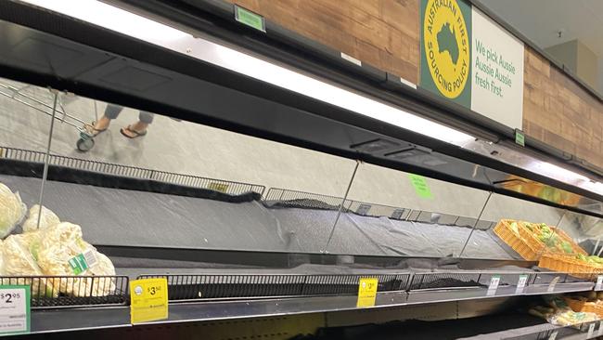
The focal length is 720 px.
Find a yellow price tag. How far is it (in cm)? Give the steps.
Position in the image: (148, 300)
Opposite edges: (141, 321), (155, 279)
Size in pixels = sqrt((155 - 141)^2 + (321 - 279)^2) = 44 px
Physical size: about 10.2 cm
Depth = focal length * physical size / size in pixels = 720 * 10.2 / 44 = 166.9 cm
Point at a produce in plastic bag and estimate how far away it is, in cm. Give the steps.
Position in the image: (74, 261)
Opposite edges: (41, 230), (108, 294)
Size in pixels = sqrt((108 - 41)^2 + (294 - 230)^2) = 93 px
Physical size: about 21.3 cm
Depth = focal length * physical size / size in pixels = 720 * 21.3 / 93 = 164.9 cm
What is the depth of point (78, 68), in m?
1.80
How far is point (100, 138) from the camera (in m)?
1.94
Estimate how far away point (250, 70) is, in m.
1.92
